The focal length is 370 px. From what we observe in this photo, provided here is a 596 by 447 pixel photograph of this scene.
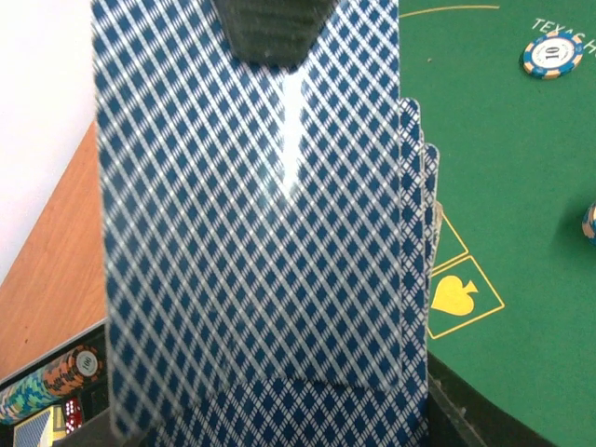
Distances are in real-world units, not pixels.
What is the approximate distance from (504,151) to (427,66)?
11.4 centimetres

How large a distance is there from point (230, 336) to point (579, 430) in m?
0.262

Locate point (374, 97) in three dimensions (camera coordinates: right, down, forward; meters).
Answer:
(0.015, -0.023, 0.067)

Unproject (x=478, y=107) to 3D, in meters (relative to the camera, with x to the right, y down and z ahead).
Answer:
(0.157, -0.100, 0.309)

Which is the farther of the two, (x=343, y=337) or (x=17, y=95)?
(x=17, y=95)

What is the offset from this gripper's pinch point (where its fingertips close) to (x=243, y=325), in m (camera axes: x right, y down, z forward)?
(-0.010, -0.018, -0.033)

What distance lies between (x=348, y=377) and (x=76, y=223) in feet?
1.804

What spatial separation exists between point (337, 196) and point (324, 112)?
0.051 feet

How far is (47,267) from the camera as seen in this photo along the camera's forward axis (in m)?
0.507

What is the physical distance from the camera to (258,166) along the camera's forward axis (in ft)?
0.207

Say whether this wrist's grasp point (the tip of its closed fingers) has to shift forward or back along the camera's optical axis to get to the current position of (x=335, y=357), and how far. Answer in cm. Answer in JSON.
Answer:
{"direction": "back", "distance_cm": 3.2}

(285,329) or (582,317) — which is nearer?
(285,329)

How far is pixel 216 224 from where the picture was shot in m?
0.061

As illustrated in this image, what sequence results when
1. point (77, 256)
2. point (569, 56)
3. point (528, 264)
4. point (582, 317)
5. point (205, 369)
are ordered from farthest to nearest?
point (77, 256), point (569, 56), point (528, 264), point (582, 317), point (205, 369)

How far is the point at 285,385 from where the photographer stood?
0.206 ft

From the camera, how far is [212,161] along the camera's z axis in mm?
61

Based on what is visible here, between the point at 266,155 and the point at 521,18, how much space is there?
36.9cm

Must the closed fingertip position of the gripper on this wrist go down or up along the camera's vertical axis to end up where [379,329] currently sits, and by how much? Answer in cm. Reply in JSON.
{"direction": "up", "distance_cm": 1.7}

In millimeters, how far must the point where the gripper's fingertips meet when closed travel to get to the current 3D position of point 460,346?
208

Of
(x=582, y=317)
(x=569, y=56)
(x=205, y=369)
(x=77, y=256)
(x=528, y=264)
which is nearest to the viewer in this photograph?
(x=205, y=369)

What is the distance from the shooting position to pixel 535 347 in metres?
0.240

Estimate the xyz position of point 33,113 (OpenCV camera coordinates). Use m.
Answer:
(-0.379, -0.162, 0.524)

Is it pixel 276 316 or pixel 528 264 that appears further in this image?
pixel 528 264

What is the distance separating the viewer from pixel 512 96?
0.300 meters

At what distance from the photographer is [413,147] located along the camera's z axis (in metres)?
0.068

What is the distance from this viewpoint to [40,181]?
1.836ft
